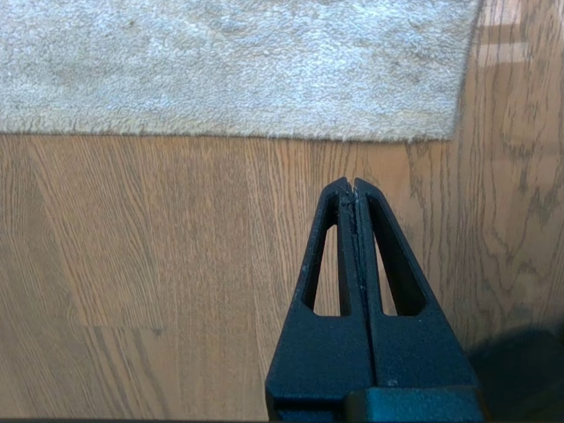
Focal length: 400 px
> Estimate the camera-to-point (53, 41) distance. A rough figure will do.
About 44 centimeters.
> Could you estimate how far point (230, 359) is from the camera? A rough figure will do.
About 60 centimeters.
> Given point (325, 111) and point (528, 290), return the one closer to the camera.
Point (325, 111).
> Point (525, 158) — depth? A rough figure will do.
About 44 centimeters.
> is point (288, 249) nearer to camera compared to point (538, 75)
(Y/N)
N.
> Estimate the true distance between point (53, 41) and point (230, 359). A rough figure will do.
About 46 centimeters.
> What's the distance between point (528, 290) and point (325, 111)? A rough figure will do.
About 36 centimeters.
